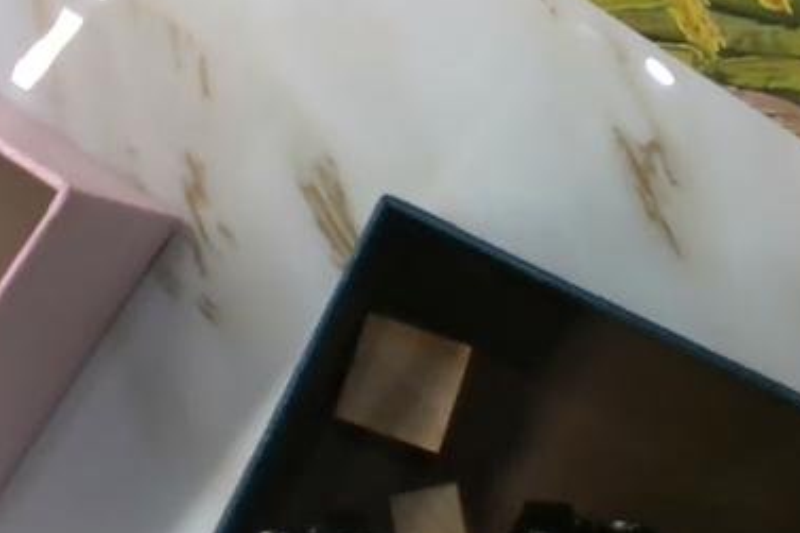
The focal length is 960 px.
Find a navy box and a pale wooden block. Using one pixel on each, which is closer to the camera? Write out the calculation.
Navy box: pixel (610, 421), depth ≈ 28.4 cm
Pale wooden block: pixel (406, 372), depth ≈ 25.8 cm
Compare the depths: 25.8 < 28.4
Closer to the camera: pale wooden block
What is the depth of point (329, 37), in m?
0.297
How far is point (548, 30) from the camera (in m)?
0.293
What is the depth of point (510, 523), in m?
0.284
